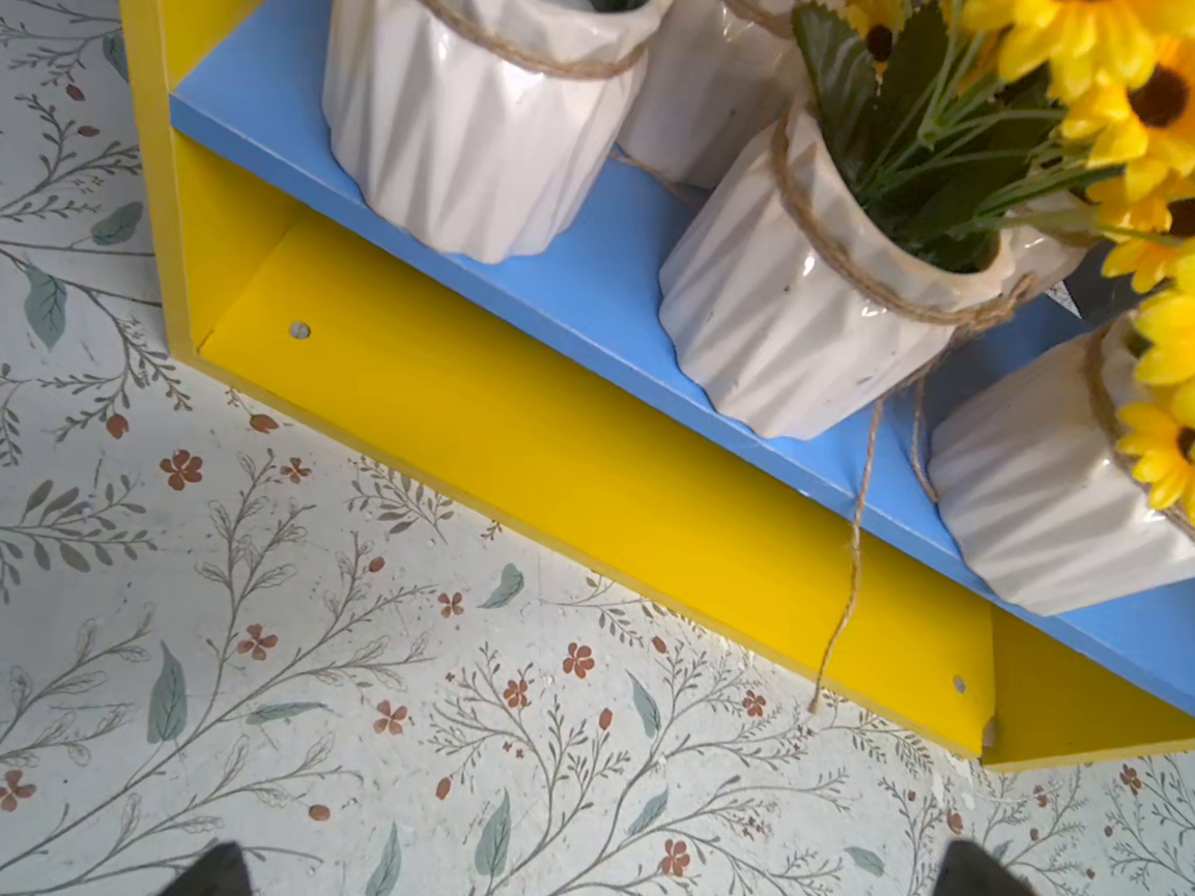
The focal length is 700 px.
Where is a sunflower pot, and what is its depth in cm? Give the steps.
Location: (477, 82)
Edge pixels: (329, 27), (619, 125)
Span in pixels = sqrt((619 - 329)^2 + (125 - 27)^2) = 306 px
Actual span ≈ 8.3 cm
Depth = focal length * actual span / span in pixels = 700 * 8.3 / 306 = 19.0 cm
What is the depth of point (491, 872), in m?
0.291
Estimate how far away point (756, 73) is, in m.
0.242
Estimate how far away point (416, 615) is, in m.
0.319
